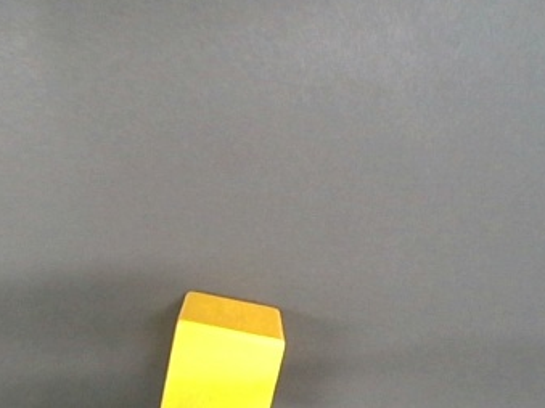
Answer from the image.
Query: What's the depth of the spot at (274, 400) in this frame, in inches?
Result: 13.2 inches
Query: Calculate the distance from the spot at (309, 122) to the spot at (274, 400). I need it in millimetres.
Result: 150 millimetres
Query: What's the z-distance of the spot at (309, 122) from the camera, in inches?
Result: 12.5 inches
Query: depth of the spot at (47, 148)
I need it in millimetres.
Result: 310 millimetres
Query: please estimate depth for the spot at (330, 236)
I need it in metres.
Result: 0.325 metres
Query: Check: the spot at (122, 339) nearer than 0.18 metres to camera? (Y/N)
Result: N
